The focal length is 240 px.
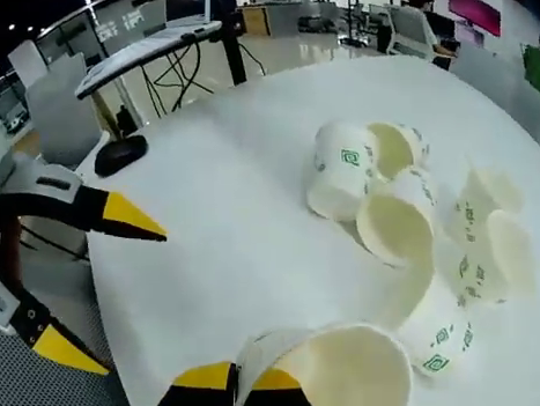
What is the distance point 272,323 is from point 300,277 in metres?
0.047

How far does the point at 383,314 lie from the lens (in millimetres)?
175

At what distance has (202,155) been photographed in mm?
326

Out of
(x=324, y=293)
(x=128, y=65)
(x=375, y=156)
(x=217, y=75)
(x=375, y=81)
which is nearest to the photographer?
(x=324, y=293)

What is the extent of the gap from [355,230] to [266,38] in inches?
185.71

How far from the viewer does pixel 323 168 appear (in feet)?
0.703

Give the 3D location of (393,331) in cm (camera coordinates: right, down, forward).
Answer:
(7.9, 7.3, 12.0)

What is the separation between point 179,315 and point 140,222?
0.096 metres

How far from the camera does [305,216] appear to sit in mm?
244

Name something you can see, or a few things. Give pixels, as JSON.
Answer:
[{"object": "grey mesh chair", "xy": [15, 398]}]

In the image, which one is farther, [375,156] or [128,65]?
[128,65]

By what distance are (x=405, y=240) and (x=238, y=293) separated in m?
0.152

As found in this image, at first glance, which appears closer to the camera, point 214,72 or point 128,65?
point 128,65

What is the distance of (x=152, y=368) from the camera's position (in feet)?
0.499

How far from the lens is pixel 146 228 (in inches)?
5.67

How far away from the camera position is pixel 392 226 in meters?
0.189

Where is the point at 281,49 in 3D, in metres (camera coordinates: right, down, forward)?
(0.261, -2.365, 3.182)

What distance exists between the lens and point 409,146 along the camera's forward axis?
0.709 ft
